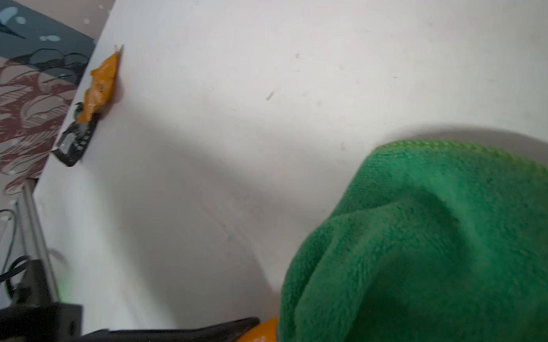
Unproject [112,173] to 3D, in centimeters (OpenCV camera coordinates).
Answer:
(-17.3, 0.1, 30.9)

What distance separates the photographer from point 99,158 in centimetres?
34.2

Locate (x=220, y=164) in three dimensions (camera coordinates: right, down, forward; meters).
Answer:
(-0.037, -0.005, 0.194)

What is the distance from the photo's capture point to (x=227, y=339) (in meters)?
0.131

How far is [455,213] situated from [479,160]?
1.9 centimetres

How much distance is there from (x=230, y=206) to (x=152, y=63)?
0.692 feet

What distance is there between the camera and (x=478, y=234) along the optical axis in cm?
7.8

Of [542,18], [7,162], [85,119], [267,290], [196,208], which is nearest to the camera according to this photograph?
[542,18]

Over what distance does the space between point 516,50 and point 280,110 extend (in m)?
0.119

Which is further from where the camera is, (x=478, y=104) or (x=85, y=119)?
(x=85, y=119)

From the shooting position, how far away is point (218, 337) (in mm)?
129

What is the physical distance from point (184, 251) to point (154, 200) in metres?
0.062

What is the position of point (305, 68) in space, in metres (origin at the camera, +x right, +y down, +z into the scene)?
(0.021, -0.060, 0.158)

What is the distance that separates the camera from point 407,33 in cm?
12.2

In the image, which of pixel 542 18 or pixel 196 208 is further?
pixel 196 208

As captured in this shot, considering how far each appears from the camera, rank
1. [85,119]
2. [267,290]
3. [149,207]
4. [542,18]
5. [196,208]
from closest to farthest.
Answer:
[542,18]
[267,290]
[196,208]
[149,207]
[85,119]

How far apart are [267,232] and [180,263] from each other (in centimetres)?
8.5

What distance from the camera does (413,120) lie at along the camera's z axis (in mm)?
113

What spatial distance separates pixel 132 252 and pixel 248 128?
155 millimetres

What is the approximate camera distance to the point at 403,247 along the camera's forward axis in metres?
0.085

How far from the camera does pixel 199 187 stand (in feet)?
0.673

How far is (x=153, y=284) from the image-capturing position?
0.725 ft

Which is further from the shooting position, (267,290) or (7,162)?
(7,162)
